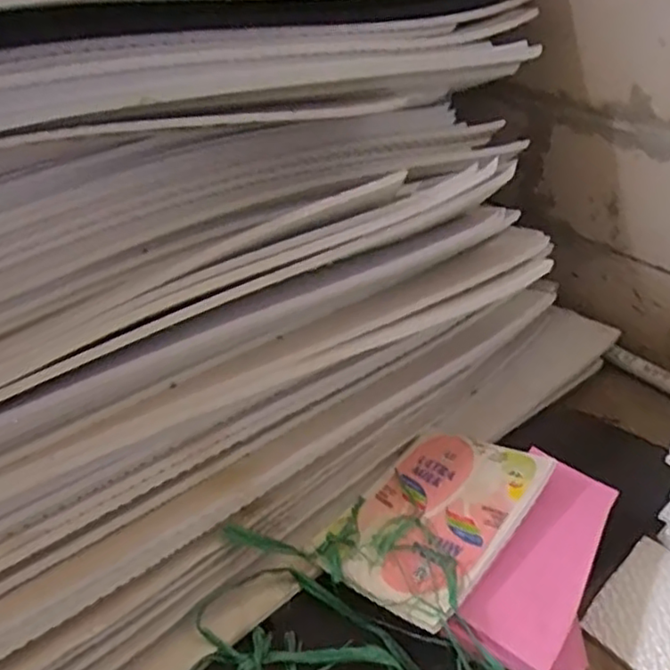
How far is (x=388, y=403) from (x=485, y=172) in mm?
325

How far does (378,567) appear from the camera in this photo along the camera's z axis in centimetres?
72.9

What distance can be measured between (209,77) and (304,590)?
1.996 feet

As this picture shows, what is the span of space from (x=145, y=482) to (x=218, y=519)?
0.09 m

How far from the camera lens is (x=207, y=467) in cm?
76.5

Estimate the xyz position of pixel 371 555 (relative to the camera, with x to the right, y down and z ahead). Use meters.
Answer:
(0.042, 0.255, 0.745)

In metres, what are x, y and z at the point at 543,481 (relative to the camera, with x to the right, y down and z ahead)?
(0.255, 0.180, 0.789)

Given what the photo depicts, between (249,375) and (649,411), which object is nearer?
(249,375)

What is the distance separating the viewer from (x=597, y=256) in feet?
3.53

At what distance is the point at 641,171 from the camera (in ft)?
3.30

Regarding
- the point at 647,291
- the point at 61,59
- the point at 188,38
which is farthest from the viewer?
the point at 647,291

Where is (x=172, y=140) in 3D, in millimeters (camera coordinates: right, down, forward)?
(-197, -236, 780)

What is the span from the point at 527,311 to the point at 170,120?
0.60 metres

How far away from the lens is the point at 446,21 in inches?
37.55

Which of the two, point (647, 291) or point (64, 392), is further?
point (647, 291)

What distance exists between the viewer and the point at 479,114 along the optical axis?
3.537 ft

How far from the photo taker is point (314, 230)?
75.3 centimetres

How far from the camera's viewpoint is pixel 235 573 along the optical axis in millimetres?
738

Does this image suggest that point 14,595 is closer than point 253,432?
Yes

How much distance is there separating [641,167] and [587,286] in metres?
0.21

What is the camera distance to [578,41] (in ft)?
3.33

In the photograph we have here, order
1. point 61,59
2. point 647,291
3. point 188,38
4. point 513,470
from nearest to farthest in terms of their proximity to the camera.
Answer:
point 61,59, point 188,38, point 513,470, point 647,291

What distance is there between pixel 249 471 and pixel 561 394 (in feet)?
1.84
